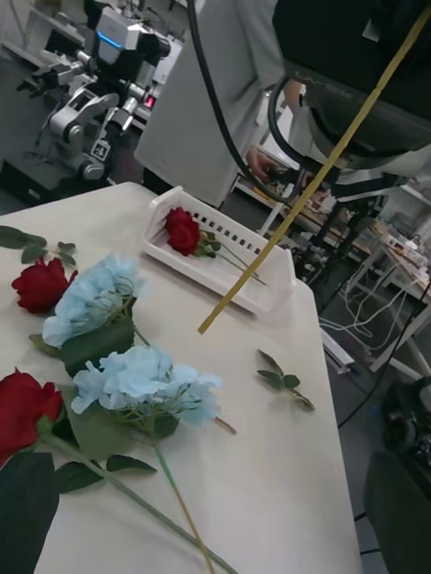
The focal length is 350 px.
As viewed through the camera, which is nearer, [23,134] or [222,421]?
[222,421]

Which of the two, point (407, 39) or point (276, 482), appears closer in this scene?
point (407, 39)

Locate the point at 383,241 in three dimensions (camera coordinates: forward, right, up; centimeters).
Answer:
(353.5, 171.8, 46.0)

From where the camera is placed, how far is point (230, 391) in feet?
1.854

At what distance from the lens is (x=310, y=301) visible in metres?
1.100

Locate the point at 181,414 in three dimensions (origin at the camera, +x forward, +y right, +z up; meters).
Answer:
(0.443, -0.040, -0.161)

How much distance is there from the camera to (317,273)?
136.1 centimetres

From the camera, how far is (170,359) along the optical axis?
1.293ft

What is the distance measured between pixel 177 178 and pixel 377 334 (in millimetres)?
2837

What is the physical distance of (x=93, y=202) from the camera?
0.895 metres

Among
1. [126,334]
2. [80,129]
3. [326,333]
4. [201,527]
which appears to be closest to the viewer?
[201,527]

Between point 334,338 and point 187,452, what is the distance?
266.4 centimetres

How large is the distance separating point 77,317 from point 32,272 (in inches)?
4.02

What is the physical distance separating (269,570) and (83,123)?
2351 mm

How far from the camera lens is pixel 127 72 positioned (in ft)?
6.919

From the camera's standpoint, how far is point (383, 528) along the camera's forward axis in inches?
3.78

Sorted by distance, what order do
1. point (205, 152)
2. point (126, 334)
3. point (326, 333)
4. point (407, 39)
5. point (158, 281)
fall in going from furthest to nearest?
point (326, 333), point (205, 152), point (158, 281), point (126, 334), point (407, 39)

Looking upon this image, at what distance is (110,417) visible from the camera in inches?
15.41

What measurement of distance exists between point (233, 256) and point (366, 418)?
1725 mm

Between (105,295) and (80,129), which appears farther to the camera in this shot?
(80,129)

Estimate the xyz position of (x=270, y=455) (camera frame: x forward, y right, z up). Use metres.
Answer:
(0.497, 0.081, -0.239)

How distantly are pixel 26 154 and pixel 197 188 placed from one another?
6.139 feet

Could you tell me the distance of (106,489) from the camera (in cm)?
35.0
